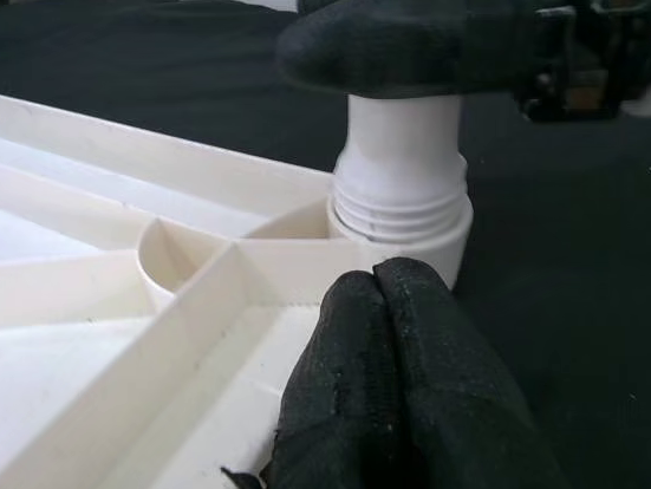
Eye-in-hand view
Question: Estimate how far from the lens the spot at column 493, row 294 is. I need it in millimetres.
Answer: 223 millimetres

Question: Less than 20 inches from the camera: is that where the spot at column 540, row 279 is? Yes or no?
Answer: yes

